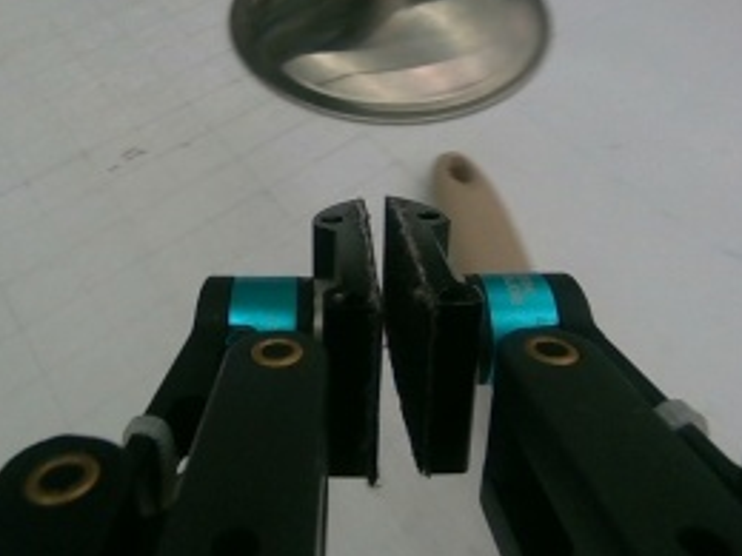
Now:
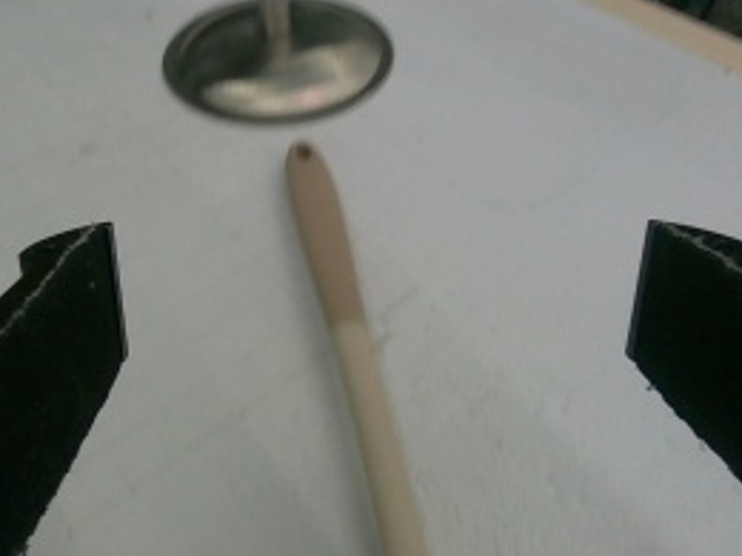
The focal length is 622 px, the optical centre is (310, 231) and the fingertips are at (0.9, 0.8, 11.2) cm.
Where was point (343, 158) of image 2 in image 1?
[509, 179]
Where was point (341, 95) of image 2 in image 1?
[485, 82]
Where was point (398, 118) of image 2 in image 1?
[574, 121]
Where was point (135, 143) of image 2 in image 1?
[201, 145]
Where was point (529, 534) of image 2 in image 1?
out of view
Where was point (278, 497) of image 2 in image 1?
out of view
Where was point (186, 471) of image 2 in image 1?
out of view
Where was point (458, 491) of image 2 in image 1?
out of view
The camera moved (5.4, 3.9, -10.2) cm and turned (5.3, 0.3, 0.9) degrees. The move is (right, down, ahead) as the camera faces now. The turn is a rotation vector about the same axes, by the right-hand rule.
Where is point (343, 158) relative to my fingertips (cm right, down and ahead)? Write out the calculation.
In image 1: (509, 179)
Lens distortion: small
With the camera's turn undone = (509, 179) rotated by (-5.3, -0.3, -0.9) degrees = (504, 234)
Disparity in x = 504 - 343 = 161 px
Pixels from centre = 504 - 310 = 194 px
Depth = (focal length × move right - pixels from centre × move ahead) / disparity = (622 × 5.4 - 194 × (-10.2)) / 161 = (3358.8 - (-1978.8)) / 161 = 5337.6 / 161 = 33.2 cm
Right of the camera = (x - centre x) × depth / focal length = (343 - 310) × 33.2 / 622 = 1.8 cm
Down from the camera = (y - centre y) × depth / focal length = (158 - 231) × 33.2 / 622 = -3.9 cm
Offset = (right, down, depth) - fingertips = (1.8, -3.9, 33.2) - (0.9, 0.8, 11.2) = (0.9, -4.7, 22.0) cm
Between the fingers? no
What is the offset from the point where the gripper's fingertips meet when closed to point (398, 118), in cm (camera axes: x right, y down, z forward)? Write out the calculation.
In image 1: (574, 121)
Lens distortion: small
With the camera's turn undone = (574, 121) rotated by (-5.3, -0.3, -0.9) degrees = (566, 176)
Disparity in x = 566 - 398 = 168 px
Pixels from centre = 566 - 310 = 256 px
Depth = (focal length × move right - pixels from centre × move ahead) / disparity = (622 × 5.4 - 256 × (-10.2)) / 168 = (3358.8 - (-2611.2)) / 168 = 5970 / 168 = 35.5 cm
Right of the camera = (x - centre x) × depth / focal length = (398 - 310) × 35.5 / 622 = 5.0 cm
Down from the camera = (y - centre y) × depth / focal length = (118 - 231) × 35.5 / 622 = -6.4 cm
Offset = (right, down, depth) - fingertips = (5.0, -6.4, 35.5) - (0.9, 0.8, 11.2) = (4.1, -7.2, 24.3) cm
Between the fingers? no
